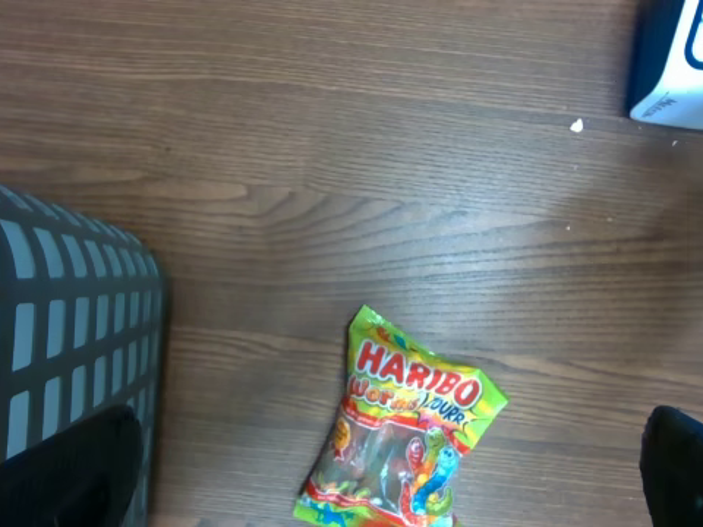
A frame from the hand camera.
Is point (x=270, y=294) further back in the scene than point (x=31, y=270)?
Yes.
In this picture, how far from the camera is point (x=95, y=28)?
0.417 meters.
Tell me the distance from the camera to point (x=30, y=172).
0.419 meters.
Depth reading at point (x=564, y=384)?
0.401 meters.
What's the z-distance of point (x=675, y=119) from the camera?
0.380 meters.
I'd like the distance from the camera to point (x=279, y=290).
0.410 meters.
